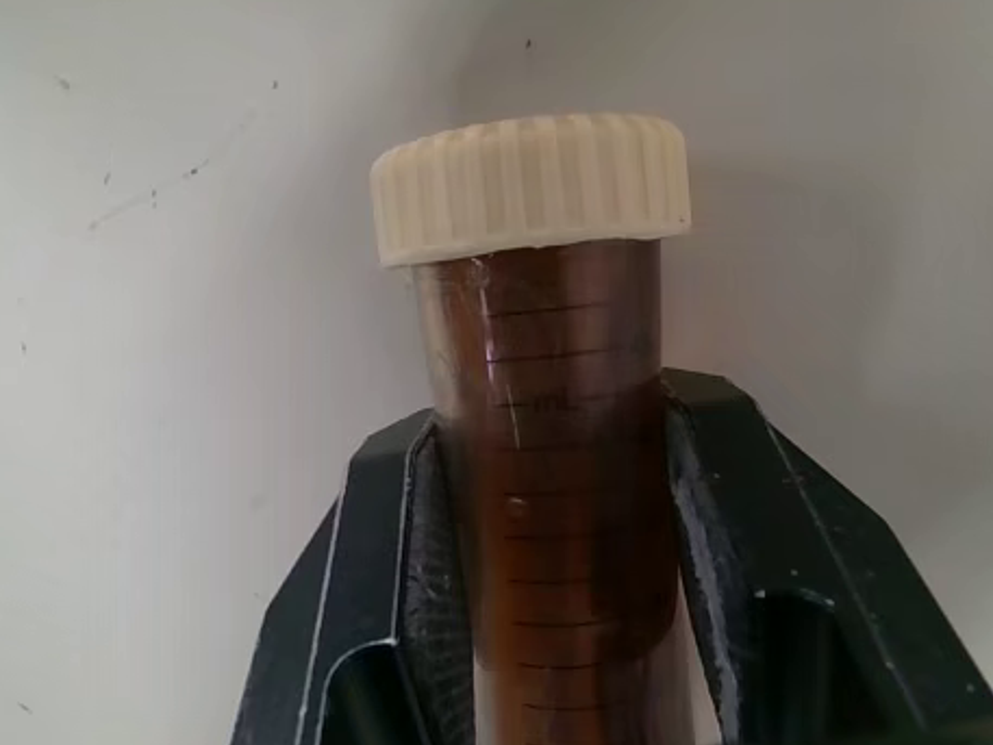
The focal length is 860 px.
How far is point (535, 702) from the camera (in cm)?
9.3
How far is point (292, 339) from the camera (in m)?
0.11
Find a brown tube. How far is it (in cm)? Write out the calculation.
Location: (542, 339)
Edges: (461, 528), (668, 501)
Size in pixels = √((668 - 461)² + (528 - 501)²) = 209 px
True size ≈ 2.2 cm
Distance from the camera = focal length × true size / size in pixels = 860 × 2.2 / 209 = 9.1 cm
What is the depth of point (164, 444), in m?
0.12
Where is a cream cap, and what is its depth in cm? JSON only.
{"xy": [581, 177], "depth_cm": 8.0}
